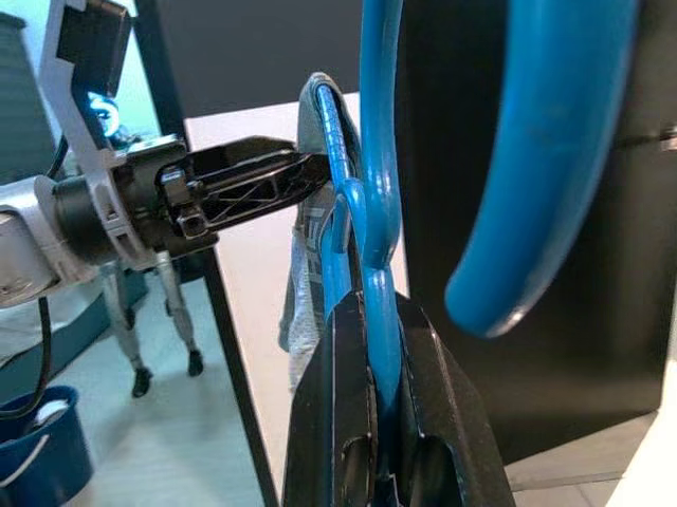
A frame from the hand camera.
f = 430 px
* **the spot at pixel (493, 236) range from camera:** 0.067 meters
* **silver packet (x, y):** not found
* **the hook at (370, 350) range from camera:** 0.075 meters
